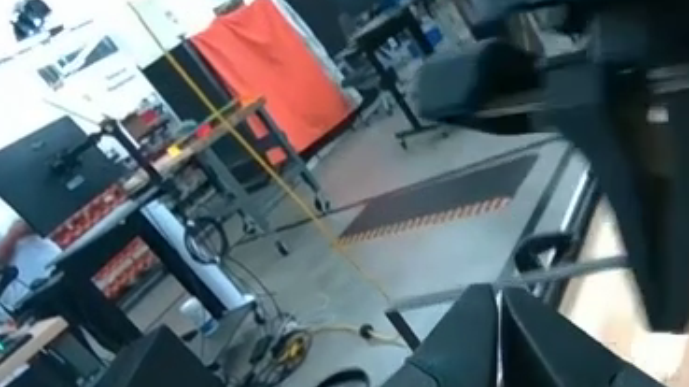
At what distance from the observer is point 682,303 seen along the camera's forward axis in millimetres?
171

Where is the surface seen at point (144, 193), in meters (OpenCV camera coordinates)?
(-1.027, 0.002, 3.382)

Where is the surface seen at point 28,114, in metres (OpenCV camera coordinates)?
(-2.305, -0.580, 4.912)

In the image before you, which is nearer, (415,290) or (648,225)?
(648,225)

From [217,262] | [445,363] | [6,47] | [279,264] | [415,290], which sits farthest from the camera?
[6,47]

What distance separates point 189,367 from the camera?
265.5 cm

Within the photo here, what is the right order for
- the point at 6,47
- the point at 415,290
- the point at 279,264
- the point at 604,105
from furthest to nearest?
the point at 6,47 → the point at 279,264 → the point at 415,290 → the point at 604,105

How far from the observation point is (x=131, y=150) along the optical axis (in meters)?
3.542

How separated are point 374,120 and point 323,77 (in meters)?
0.936

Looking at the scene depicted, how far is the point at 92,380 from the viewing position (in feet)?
8.432

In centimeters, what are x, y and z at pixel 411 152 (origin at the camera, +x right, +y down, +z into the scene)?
(54.8, -32.6, 480.2)

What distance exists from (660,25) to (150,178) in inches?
138.14

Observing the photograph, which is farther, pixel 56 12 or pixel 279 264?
pixel 56 12

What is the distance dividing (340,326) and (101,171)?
59.54 inches

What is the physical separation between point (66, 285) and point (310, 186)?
2.455 metres

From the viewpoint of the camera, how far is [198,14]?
5.416 m

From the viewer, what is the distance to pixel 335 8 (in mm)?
5029

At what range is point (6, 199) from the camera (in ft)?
9.327

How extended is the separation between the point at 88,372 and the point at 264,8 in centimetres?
339.5

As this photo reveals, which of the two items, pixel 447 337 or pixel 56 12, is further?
pixel 56 12

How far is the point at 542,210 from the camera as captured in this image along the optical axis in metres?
2.651

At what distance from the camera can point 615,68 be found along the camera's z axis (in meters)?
0.176

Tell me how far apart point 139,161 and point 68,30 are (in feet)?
7.014
